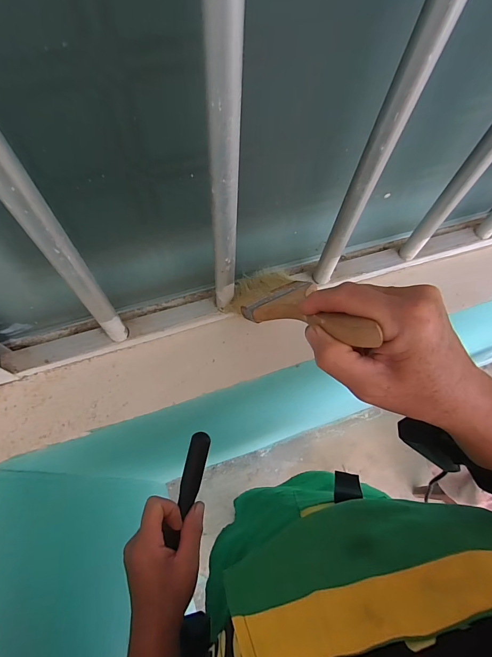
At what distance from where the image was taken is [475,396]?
0.666 ft

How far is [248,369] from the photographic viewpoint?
0.345 m

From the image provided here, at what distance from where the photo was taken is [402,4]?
0.668 ft

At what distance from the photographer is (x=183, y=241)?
0.973 ft

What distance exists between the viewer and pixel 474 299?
0.397 m

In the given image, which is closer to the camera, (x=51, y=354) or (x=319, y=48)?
(x=319, y=48)

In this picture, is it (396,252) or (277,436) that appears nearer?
(396,252)

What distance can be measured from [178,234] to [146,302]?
109 mm

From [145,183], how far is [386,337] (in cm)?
19.1

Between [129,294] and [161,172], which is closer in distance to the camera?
[161,172]

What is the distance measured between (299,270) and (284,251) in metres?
0.038

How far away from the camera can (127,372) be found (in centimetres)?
33.9

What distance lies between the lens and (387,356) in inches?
7.83

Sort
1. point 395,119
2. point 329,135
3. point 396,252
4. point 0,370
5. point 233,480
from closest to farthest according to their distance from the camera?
point 395,119 < point 329,135 < point 0,370 < point 396,252 < point 233,480

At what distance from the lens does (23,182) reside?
17.5 centimetres

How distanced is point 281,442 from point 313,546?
1.139 metres

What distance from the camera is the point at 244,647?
7.99 inches

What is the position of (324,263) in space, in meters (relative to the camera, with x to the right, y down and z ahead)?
(0.084, -0.068, 0.356)

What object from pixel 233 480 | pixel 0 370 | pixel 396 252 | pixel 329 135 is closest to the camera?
pixel 329 135

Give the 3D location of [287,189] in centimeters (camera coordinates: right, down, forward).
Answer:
(3.6, -11.9, 29.0)

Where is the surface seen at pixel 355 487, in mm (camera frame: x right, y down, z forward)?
(138, 201, 407)

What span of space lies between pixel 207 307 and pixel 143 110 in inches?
7.77
